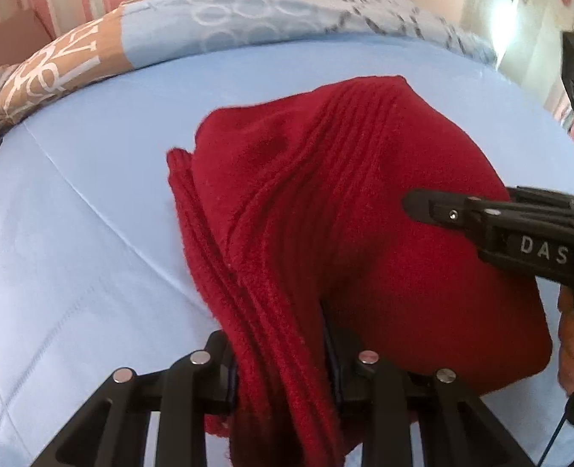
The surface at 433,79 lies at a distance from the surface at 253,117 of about 0.517 m.
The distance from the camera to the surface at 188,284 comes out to 0.195 m.
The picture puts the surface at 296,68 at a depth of 0.428 m.
